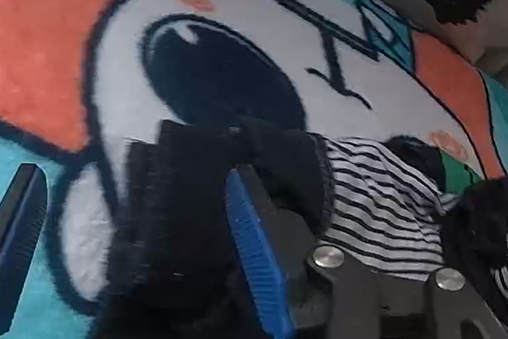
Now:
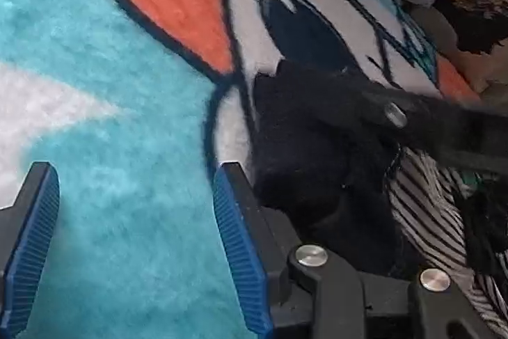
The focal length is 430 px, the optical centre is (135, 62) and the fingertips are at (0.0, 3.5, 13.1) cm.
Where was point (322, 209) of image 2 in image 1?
[174, 314]
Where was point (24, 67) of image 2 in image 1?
out of view
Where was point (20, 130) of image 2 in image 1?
out of view
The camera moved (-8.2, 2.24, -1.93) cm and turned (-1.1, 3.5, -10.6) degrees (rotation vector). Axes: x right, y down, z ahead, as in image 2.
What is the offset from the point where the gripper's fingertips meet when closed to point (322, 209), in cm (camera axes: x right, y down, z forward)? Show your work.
In image 1: (174, 314)
Lens distortion: too large to triangulate
Estimated depth ≈ 14.4 cm
Right of the camera ≈ 7.0 cm
Down from the camera ≈ 5.5 cm
From the fingertips = (right, down, depth) - fingertips = (7.0, 5.5, 14.4) - (0.0, 3.5, 13.1) = (7.0, 2.0, 1.3) cm
Between the fingers? no
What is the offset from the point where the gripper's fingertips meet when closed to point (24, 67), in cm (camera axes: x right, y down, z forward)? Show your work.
In image 1: out of view, so can't triangulate
Estimated depth ≈ 14.6 cm
Right of the camera = (x - centre x) · depth / focal length = (24 - 135) · 14.6 / 430 = -3.8 cm
Down from the camera = (y - centre y) · depth / focal length = (67 - 62) · 14.6 / 430 = 0.2 cm
From the fingertips = (right, down, depth) - fingertips = (-3.8, 0.2, 14.6) - (0.0, 3.5, 13.1) = (-3.8, -3.3, 1.5) cm
Between the fingers? no
